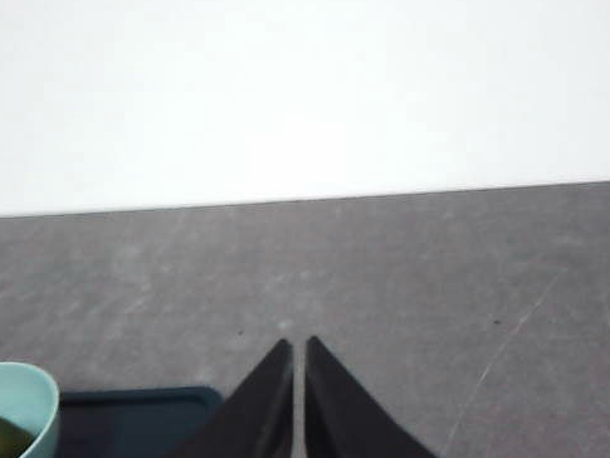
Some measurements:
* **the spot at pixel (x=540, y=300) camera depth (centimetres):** 52.6
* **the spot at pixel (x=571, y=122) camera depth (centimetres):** 71.6
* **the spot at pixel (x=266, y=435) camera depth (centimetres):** 8.3
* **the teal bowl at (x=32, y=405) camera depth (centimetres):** 38.1
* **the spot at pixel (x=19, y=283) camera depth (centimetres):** 62.0
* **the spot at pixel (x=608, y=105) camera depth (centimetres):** 70.5
